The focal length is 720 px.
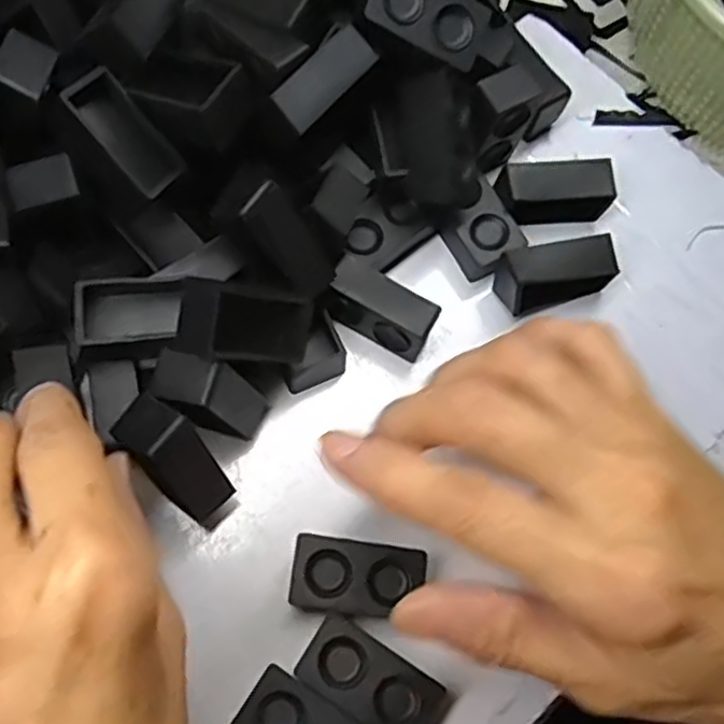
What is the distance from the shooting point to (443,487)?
0.582 feet

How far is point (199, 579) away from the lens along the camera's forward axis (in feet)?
0.782

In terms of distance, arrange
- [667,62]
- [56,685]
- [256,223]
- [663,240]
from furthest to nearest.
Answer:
[667,62]
[663,240]
[256,223]
[56,685]

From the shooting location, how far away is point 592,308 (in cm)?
29.1

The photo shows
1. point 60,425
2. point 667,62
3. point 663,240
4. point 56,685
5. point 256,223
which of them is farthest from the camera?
point 667,62

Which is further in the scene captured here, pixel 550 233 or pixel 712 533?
pixel 550 233

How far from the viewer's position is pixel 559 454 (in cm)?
18.2

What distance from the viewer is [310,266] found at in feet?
0.792

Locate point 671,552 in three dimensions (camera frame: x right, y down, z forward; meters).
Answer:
(0.071, 0.044, 0.169)

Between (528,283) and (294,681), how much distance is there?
6.16 inches

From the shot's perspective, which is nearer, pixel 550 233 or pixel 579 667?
pixel 579 667

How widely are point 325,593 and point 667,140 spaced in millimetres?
238

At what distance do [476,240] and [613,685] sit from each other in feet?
0.531

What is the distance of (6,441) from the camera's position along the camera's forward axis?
0.163 metres

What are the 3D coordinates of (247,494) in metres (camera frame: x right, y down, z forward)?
(-0.040, 0.047, 0.252)

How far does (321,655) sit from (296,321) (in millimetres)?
106

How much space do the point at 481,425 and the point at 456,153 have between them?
0.395 feet

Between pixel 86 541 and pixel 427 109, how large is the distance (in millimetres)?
195

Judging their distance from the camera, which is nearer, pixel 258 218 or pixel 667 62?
pixel 258 218

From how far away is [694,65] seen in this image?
328 millimetres

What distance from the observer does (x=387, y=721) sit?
217mm

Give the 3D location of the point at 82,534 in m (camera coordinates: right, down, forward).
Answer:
(-0.053, 0.033, 0.134)

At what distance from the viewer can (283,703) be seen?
0.216 metres
